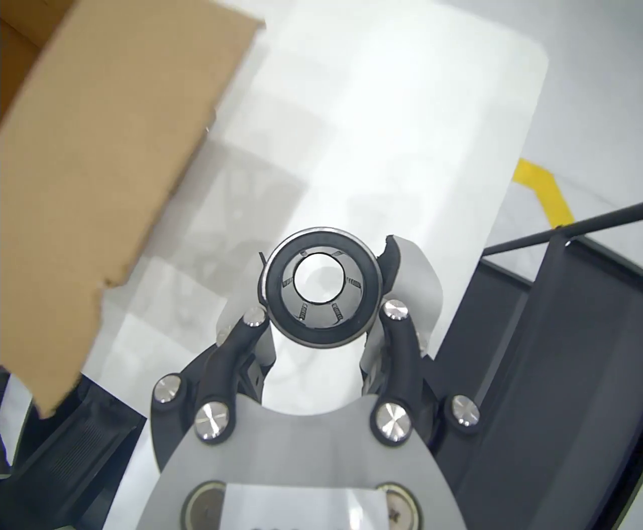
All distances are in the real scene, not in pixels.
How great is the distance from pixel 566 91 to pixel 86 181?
1.60 m

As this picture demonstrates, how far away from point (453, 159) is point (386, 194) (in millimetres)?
82

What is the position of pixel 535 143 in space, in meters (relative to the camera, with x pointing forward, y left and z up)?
(0.908, -0.886, 0.468)

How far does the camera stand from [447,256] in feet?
0.80

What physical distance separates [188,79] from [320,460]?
6.22 inches

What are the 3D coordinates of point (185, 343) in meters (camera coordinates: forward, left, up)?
(0.263, 0.148, -0.096)

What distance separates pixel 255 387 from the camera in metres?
0.09

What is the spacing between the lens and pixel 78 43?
0.376ft

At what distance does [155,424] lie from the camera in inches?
2.61

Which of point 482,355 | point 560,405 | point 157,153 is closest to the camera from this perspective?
point 157,153

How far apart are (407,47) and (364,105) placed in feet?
0.30

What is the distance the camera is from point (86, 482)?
1.572 feet

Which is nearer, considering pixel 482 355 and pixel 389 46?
pixel 389 46

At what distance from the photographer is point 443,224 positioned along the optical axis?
246 mm

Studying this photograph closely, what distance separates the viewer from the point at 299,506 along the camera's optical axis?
4.5 centimetres

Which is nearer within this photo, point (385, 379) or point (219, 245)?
point (385, 379)

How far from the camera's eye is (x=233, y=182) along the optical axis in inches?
10.47

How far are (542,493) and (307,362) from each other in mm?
540

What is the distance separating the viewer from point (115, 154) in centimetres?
11.2

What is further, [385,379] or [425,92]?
[425,92]

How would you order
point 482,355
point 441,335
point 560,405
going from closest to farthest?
point 441,335 < point 560,405 < point 482,355

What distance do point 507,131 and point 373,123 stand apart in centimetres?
14.7

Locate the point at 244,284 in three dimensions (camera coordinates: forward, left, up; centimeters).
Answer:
(10.6, 3.2, -1.2)
